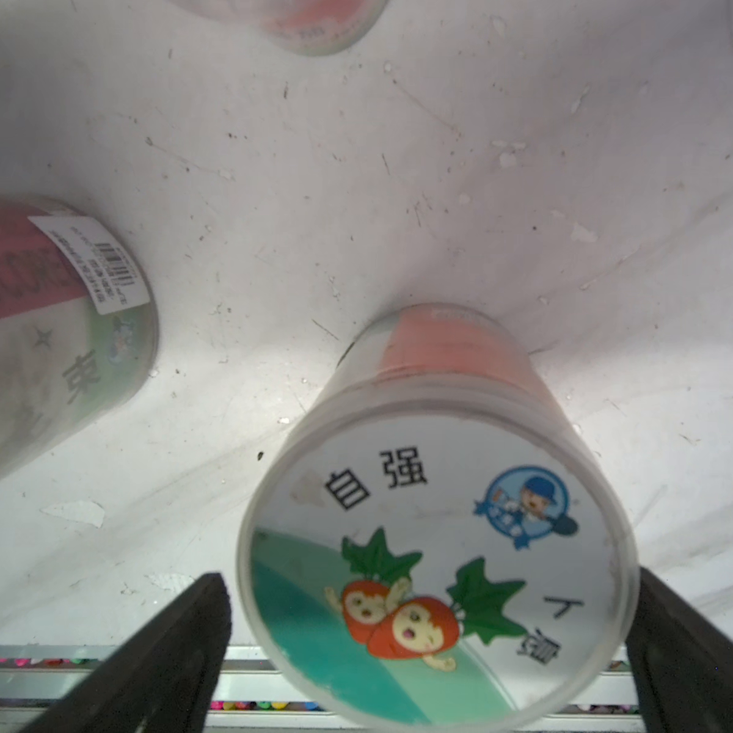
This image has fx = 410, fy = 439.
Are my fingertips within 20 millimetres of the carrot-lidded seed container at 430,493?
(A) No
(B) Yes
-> (A)
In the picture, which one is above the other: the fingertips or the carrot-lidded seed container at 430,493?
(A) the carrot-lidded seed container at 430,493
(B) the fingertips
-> (A)
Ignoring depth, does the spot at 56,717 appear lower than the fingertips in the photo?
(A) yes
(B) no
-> (A)
